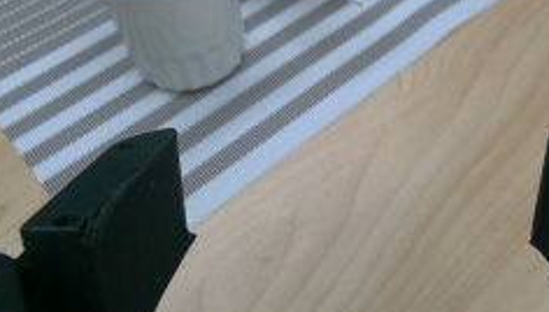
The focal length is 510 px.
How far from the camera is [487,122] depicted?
25.1 centimetres

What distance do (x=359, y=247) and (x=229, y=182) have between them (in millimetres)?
71

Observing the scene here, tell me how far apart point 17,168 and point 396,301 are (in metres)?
0.197

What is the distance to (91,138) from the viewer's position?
27.2 centimetres

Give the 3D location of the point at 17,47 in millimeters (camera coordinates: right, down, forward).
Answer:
(-151, -64, 318)

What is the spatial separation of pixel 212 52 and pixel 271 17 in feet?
0.205

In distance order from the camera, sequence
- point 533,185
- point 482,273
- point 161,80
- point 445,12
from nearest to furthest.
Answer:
point 482,273
point 533,185
point 161,80
point 445,12

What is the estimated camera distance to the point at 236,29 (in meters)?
0.269

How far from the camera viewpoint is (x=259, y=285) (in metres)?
0.216

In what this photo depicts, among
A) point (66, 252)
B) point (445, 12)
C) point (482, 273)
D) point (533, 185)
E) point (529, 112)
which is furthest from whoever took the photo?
point (445, 12)

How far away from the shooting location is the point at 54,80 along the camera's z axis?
11.78 inches

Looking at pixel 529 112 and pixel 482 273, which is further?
pixel 529 112

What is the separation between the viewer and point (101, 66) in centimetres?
30.2

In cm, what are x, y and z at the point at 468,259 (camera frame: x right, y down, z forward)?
(8.5, 4.5, 21.2)

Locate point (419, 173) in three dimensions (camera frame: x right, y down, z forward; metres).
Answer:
(0.071, 0.008, 0.238)

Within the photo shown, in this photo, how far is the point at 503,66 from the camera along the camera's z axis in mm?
271

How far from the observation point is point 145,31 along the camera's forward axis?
0.815 ft

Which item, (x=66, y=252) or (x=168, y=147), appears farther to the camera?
(x=168, y=147)

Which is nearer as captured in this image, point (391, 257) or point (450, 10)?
point (391, 257)

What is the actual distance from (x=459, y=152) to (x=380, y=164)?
4.0 cm

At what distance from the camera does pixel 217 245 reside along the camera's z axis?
23.0 cm

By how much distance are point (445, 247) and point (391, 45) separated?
127 millimetres

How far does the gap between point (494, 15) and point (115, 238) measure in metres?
0.283
